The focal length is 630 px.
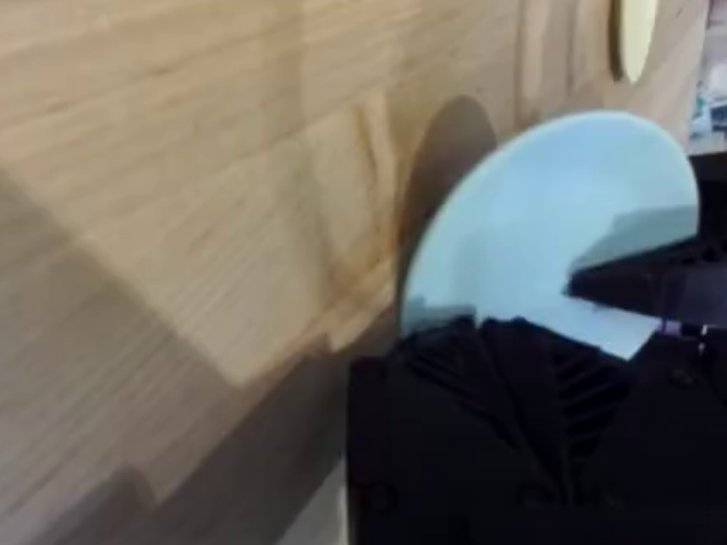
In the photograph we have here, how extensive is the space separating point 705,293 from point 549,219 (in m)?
0.069

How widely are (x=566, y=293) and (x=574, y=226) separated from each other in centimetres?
2.5

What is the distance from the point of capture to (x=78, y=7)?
0.283 ft

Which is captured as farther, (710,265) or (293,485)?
(710,265)

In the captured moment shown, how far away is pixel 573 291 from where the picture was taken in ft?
0.714

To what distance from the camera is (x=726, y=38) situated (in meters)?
2.129

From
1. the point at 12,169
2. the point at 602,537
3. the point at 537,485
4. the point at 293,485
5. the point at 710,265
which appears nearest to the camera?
the point at 12,169

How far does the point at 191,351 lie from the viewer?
0.118 metres

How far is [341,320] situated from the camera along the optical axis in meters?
0.164

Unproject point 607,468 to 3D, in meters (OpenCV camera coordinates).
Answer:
(0.050, 0.040, 0.130)

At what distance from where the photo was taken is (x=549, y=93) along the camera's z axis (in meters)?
0.296

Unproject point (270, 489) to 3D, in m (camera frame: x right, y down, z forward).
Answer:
(-0.022, 0.052, 0.149)

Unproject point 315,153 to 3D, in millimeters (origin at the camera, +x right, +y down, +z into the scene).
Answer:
(-11, -27, 142)

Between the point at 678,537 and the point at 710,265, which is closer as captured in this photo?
the point at 678,537

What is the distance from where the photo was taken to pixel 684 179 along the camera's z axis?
20.8 centimetres

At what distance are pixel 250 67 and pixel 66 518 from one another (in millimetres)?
85

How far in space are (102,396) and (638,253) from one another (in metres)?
0.185

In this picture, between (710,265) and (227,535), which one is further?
(710,265)

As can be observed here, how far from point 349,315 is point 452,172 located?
7.3cm

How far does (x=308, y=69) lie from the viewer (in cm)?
13.5

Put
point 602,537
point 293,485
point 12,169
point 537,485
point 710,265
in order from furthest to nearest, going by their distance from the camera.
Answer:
point 710,265
point 293,485
point 537,485
point 602,537
point 12,169

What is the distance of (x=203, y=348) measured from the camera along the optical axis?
0.395 feet

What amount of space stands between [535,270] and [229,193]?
0.388 feet
